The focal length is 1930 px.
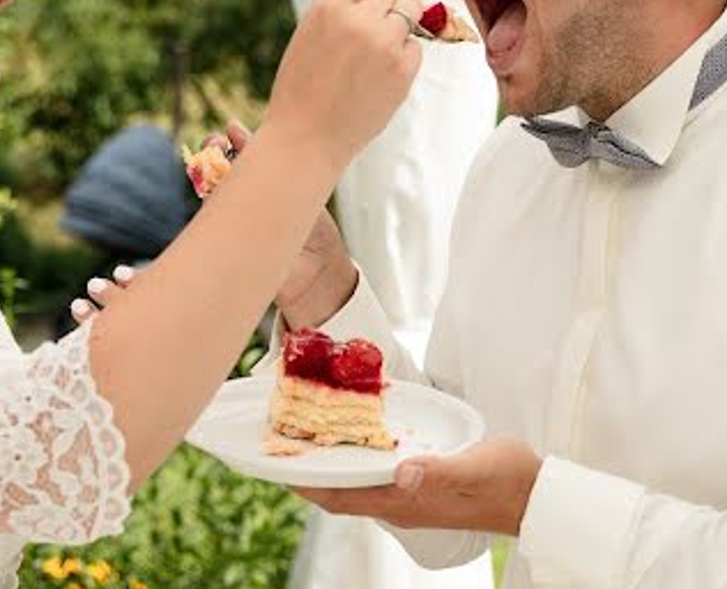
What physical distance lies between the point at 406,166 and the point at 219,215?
2318 mm

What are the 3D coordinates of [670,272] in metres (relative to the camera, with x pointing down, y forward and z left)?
(-0.03, 2.27, -0.36)

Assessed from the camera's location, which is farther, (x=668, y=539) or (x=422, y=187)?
(x=422, y=187)

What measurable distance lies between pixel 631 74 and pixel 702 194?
0.66 ft

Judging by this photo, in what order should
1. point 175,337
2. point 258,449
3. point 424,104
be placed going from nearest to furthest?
point 175,337 → point 258,449 → point 424,104

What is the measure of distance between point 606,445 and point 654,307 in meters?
0.17

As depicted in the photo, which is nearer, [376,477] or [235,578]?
[376,477]

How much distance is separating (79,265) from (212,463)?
391 inches

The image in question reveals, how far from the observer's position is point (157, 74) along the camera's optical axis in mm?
16343

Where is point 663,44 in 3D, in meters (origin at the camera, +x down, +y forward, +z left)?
(-0.31, 2.39, -0.37)

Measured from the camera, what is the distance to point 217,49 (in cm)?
1558

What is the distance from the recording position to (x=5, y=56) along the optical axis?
16.0m

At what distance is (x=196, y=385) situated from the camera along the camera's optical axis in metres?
1.93

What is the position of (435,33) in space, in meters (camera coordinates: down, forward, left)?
(-0.31, 2.27, -0.09)

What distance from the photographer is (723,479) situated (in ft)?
7.16

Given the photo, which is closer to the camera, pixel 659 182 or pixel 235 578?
pixel 659 182

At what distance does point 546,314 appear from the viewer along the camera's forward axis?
2.42 metres

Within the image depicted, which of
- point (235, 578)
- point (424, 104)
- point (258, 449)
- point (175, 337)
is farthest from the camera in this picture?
point (235, 578)

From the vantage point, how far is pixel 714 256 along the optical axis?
2213 millimetres

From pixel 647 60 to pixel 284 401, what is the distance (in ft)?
2.02

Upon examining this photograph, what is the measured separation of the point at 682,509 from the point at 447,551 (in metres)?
0.70

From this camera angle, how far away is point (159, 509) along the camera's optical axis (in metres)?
5.80

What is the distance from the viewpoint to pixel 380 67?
192 centimetres
